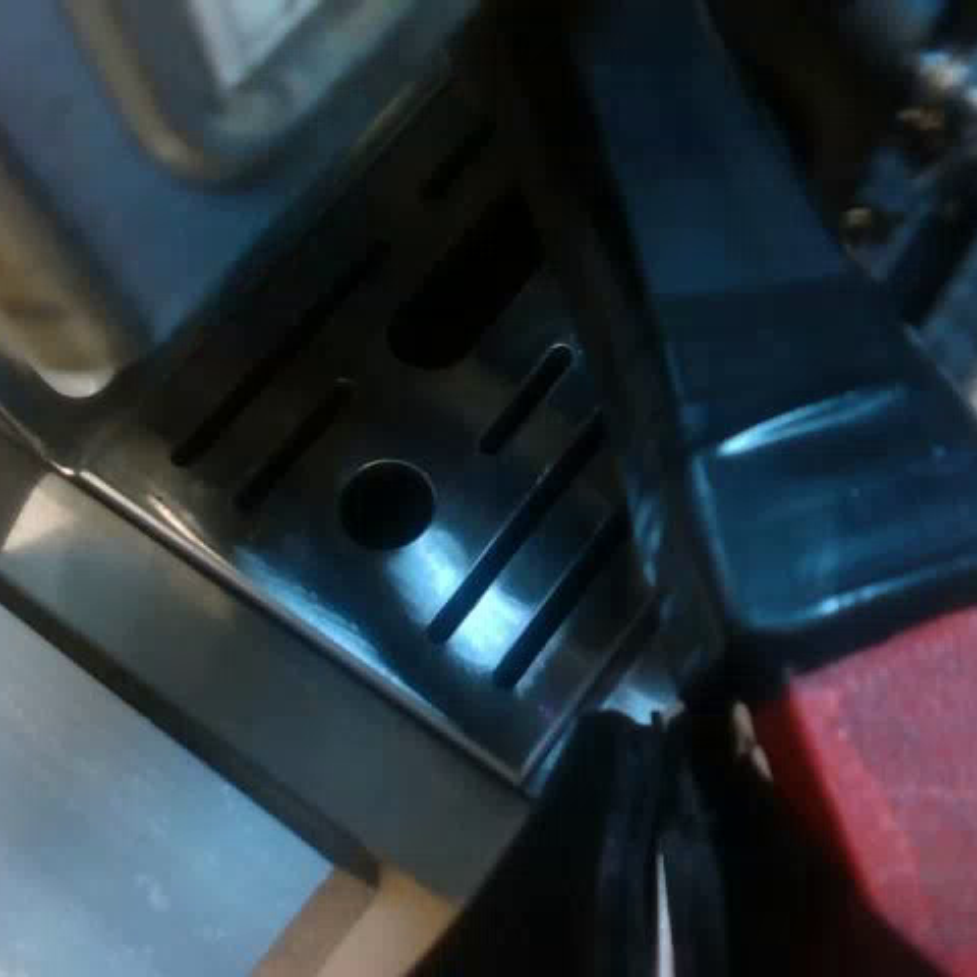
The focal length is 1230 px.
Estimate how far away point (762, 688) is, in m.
0.090
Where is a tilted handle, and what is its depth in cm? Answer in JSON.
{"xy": [800, 387], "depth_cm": 9.6}
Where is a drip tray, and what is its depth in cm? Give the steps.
Position in the image: (381, 511)
Opposite edges: (265, 280), (640, 618)
Size in pixels = √((640 - 265)² + (618 - 280)²) = 505 px
True size ≈ 10.9 cm
Depth = focal length · true size / size in pixels = 1230 · 10.9 / 505 = 26.5 cm
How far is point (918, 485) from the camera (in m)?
0.092
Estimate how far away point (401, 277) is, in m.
0.267
